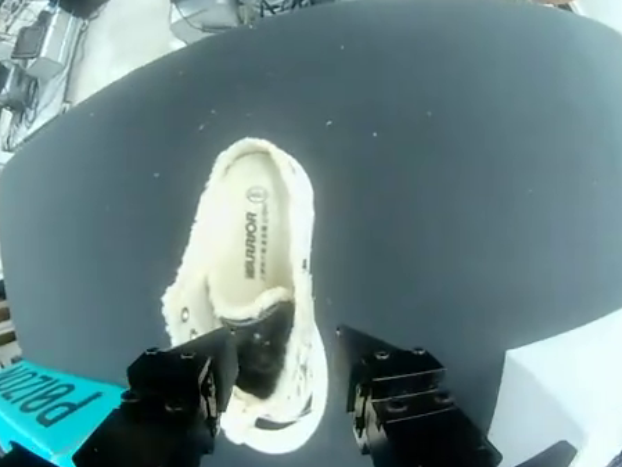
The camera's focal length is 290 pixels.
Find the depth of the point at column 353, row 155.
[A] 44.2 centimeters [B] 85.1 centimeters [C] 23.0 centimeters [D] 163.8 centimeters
C
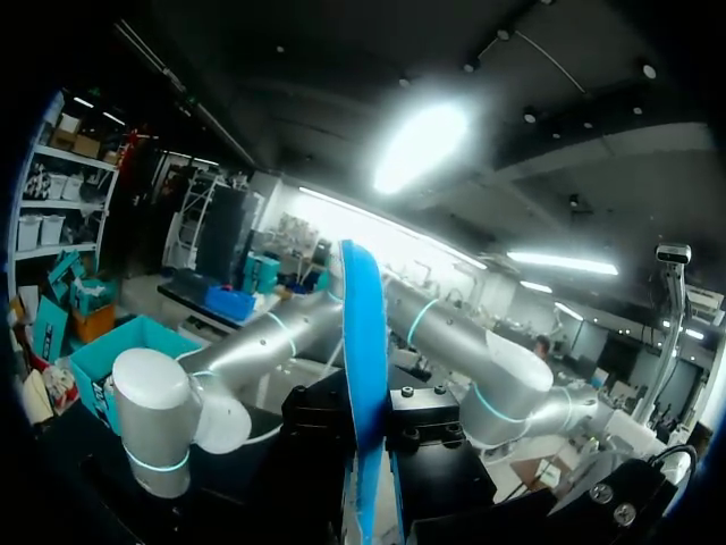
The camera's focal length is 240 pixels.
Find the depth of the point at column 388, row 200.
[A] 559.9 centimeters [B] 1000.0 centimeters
A
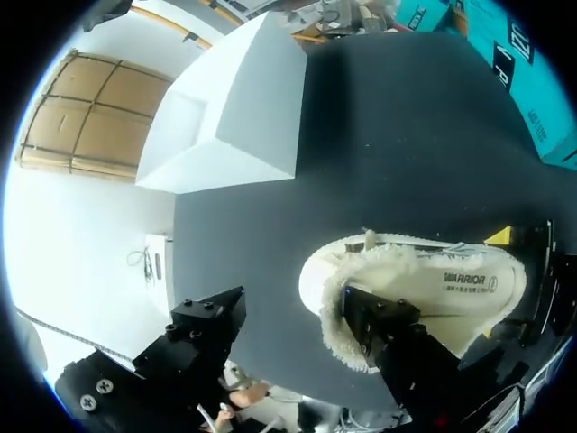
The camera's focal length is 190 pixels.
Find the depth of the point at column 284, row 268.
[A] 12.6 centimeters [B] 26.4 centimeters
B
